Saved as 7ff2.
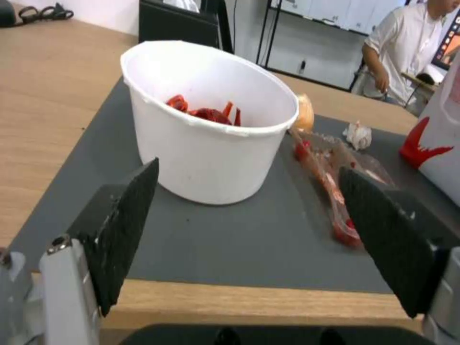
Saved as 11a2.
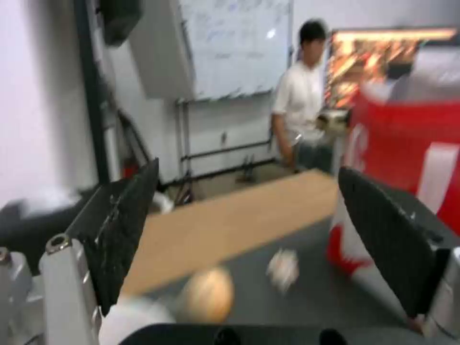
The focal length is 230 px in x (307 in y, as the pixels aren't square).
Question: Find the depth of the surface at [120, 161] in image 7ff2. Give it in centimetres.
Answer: Somewhere near 30.1 cm.

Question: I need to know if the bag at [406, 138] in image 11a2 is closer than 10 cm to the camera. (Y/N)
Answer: N.

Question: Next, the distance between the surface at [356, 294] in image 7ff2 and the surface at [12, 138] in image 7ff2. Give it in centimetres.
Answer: It's about 42.7 cm.

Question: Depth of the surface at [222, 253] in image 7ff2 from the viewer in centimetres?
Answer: I'd estimate 24.4 cm.

